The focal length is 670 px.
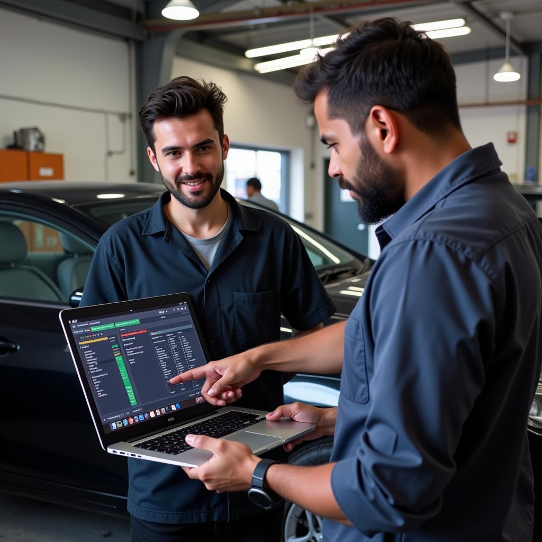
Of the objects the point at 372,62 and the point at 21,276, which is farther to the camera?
the point at 21,276

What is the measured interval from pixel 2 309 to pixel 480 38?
11.0 m

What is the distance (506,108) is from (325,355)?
1201cm

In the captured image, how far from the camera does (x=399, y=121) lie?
968 millimetres

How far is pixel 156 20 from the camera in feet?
29.6

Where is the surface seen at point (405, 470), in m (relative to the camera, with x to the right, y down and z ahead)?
(0.17, 0.25, 0.84)

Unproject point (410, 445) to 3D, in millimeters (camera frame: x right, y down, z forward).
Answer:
(174, 218, 833)

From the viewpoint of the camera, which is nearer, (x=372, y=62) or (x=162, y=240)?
(x=372, y=62)

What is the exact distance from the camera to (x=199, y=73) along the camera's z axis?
428 inches

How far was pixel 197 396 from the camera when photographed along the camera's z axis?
60.8 inches

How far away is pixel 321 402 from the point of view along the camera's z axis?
2.25 meters

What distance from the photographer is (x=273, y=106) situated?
41.8 feet

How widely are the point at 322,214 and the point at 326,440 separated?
12.2m

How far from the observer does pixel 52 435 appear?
2514mm

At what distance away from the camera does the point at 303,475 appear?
3.25ft

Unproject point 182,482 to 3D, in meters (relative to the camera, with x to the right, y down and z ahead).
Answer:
(-0.20, 0.49, 1.55)

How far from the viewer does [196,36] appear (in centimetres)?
1077

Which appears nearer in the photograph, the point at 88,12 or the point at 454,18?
the point at 88,12

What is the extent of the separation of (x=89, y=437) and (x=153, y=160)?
3.82 ft

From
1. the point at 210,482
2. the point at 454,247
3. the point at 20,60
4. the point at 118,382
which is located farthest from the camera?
the point at 20,60

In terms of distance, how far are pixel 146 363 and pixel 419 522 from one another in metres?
0.78

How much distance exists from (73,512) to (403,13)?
346 inches

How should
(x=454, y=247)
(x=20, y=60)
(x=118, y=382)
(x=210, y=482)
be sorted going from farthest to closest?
(x=20, y=60) > (x=118, y=382) > (x=210, y=482) > (x=454, y=247)
